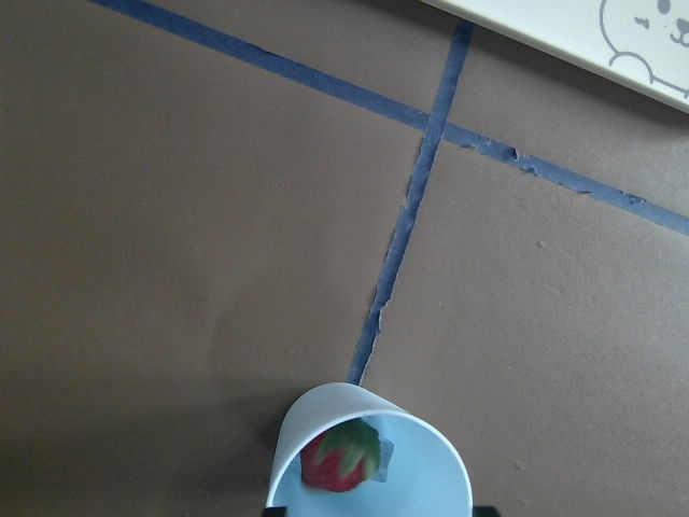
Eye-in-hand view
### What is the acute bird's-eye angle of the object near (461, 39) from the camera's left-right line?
72°

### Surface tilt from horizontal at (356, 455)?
15°

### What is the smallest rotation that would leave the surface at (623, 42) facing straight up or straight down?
1°

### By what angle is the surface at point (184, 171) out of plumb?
90°

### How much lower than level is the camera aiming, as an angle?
79°

